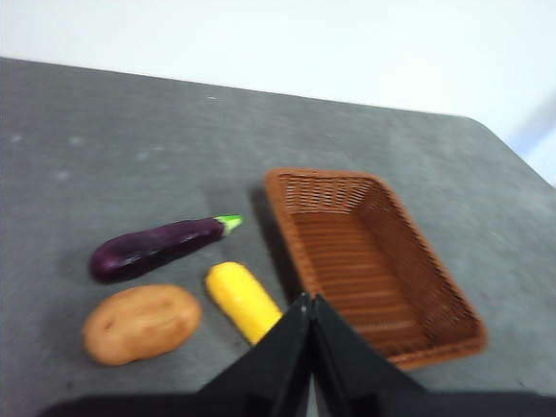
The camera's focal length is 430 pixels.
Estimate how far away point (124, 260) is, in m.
0.413
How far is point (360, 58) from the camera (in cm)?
88.4
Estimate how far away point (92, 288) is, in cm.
42.0
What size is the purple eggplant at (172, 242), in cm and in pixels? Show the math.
True size ≈ 17.2 cm
Edge pixels: (89, 267), (239, 224)
Apparent size = √((239 − 89)² + (267 − 224)²) = 156 px
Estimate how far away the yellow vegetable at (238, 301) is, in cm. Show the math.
True size ≈ 4.4 cm
Edge pixels: (225, 313), (259, 283)
Apparent size = √((259 − 225)² + (313 − 283)²) = 45 px
Depth = focal length × true size ÷ apparent size = 430 × 4.4 ÷ 45 = 42.0 cm
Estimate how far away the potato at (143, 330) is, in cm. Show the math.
True size ≈ 6.0 cm
Edge pixels: (134, 287), (149, 357)
Apparent size = √((149 − 134)² + (357 − 287)²) = 72 px
Depth = focal length × true size ÷ apparent size = 430 × 6.0 ÷ 72 = 35.8 cm
